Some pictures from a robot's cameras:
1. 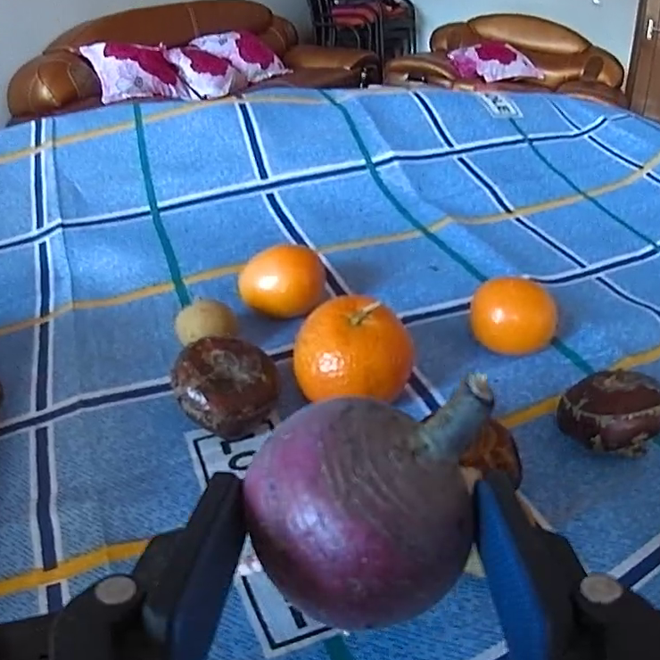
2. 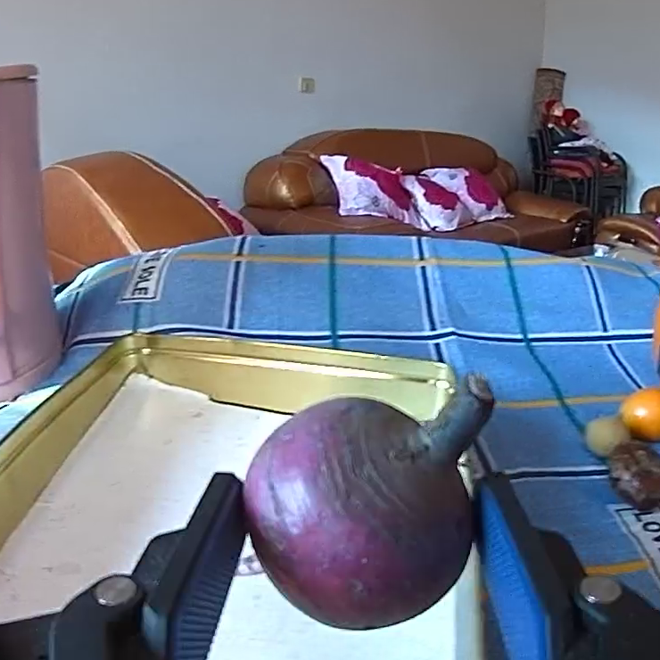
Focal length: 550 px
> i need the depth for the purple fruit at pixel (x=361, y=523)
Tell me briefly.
It's 3.8in away.
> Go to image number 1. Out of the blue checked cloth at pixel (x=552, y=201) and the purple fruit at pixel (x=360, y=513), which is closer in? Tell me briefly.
The purple fruit is nearer.
